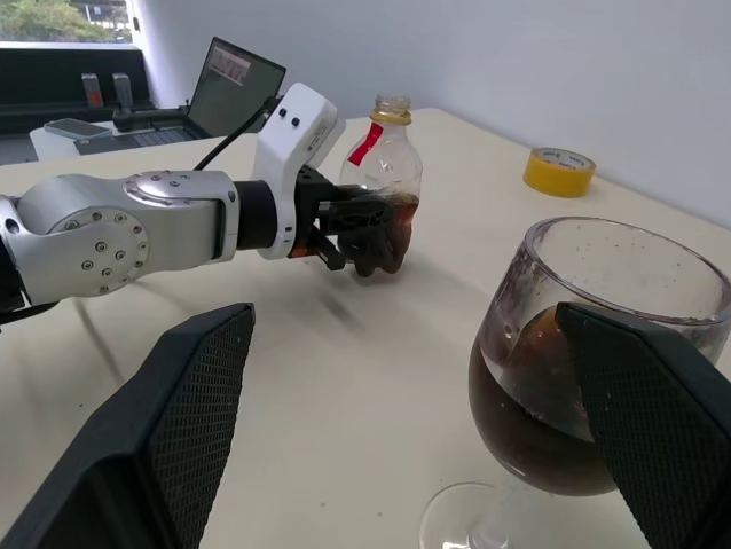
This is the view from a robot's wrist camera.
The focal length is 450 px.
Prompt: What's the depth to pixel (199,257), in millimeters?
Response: I'd say 290 millimeters.

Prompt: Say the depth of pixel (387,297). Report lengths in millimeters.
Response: Maybe 389 millimeters.

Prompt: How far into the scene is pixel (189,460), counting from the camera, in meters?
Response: Pixel (189,460) sits about 0.067 meters away.

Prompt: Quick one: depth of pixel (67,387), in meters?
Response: The camera is 0.279 meters from pixel (67,387).

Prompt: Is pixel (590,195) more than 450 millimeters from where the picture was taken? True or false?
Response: True.

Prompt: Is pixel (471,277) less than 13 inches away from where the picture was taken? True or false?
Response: False.

